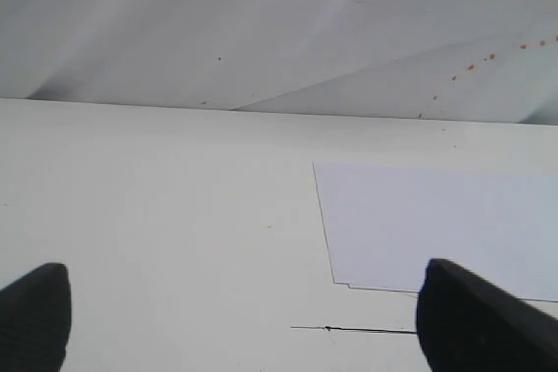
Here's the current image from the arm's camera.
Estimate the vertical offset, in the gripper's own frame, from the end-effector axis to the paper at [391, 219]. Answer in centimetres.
13.3 centimetres down.
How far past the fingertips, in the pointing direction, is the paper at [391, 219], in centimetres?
Approximately 34.6 centimetres.
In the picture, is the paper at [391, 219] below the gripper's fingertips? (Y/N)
N.
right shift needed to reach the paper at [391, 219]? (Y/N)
Y.
